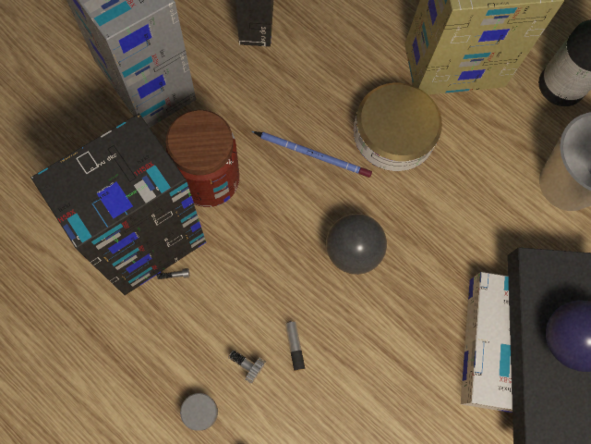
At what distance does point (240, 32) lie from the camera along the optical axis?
0.69 m

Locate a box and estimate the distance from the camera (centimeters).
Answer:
(124, 204), 47.3 centimeters

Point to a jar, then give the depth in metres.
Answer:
[205, 156], 0.564 metres

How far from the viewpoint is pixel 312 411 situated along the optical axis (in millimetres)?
598

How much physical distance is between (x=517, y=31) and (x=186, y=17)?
342 mm

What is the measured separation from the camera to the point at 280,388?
0.60 metres

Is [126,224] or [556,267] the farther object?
[556,267]

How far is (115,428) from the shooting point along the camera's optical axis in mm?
587

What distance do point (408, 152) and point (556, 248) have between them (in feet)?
0.58

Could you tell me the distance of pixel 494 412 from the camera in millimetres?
604

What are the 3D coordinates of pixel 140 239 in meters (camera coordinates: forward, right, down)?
(0.525, -0.123, 0.014)

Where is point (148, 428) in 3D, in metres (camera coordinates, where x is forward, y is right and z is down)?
(0.588, -0.131, 0.183)

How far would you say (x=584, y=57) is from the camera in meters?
0.62

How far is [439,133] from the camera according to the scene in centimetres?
65.0

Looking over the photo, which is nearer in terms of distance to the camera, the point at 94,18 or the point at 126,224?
the point at 126,224

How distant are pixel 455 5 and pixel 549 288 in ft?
0.83

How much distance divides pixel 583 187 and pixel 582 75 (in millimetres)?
126

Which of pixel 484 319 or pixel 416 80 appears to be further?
pixel 416 80

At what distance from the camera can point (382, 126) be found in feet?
2.13
